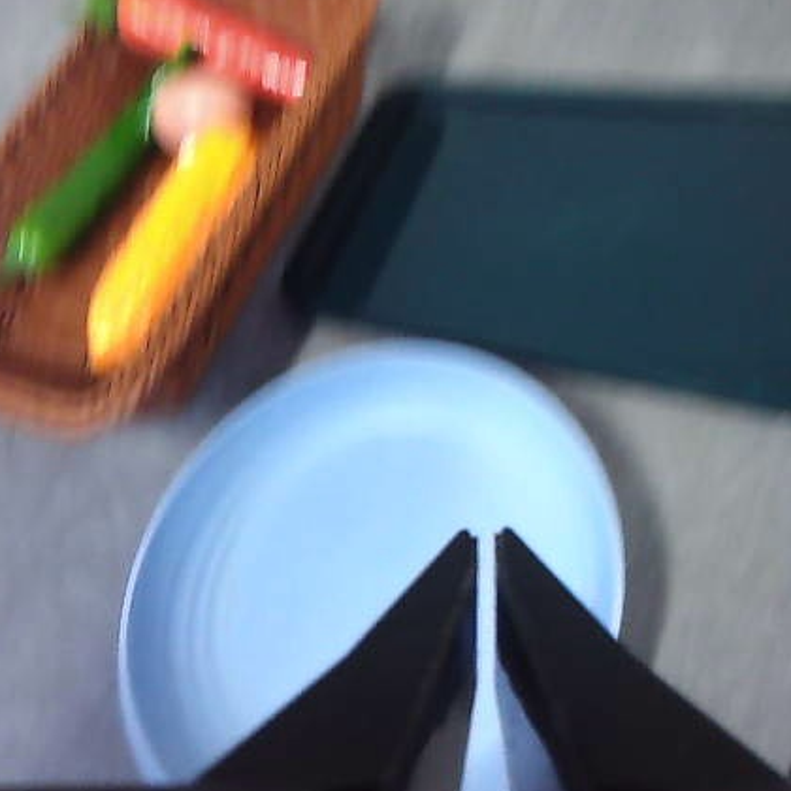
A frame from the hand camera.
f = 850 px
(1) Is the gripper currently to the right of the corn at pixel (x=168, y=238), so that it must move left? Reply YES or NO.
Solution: YES
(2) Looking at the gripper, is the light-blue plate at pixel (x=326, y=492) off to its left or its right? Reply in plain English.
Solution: In the photo, the light-blue plate at pixel (x=326, y=492) is found to the left of the gripper.
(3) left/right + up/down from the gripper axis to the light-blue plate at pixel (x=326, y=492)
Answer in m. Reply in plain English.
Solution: The alignment correction needed for the light-blue plate at pixel (x=326, y=492) in gripper coordinates is 0.068 metres left and 0.119 metres down.
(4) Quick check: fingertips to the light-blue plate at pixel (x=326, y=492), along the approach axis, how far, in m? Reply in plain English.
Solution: Depth-wise, along the approach, the light-blue plate at pixel (x=326, y=492) lies in front of the fingers by 0.217 metres.
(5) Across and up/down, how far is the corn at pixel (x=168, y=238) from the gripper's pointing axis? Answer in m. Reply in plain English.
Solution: Aligning the claw with the corn at pixel (x=168, y=238) in the gripper frame takes 0.153 metres left and 0.027 metres down.
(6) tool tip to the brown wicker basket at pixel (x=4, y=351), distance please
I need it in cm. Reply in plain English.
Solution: Measured at the fingertips, my distance to the brown wicker basket at pixel (x=4, y=351) is 42.3 centimetres.
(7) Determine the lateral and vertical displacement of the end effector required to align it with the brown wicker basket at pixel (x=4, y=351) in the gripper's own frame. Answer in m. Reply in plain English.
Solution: In gripper coordinates, pointing the fingers straight at the brown wicker basket at pixel (x=4, y=351) calls for a shift of 0.256 metres left and 0.094 metres down.
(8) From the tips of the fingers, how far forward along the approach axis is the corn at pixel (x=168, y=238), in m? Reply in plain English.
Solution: The corn at pixel (x=168, y=238) lies ahead of the gripper tips, along the gripper axis, by 0.302 metres.
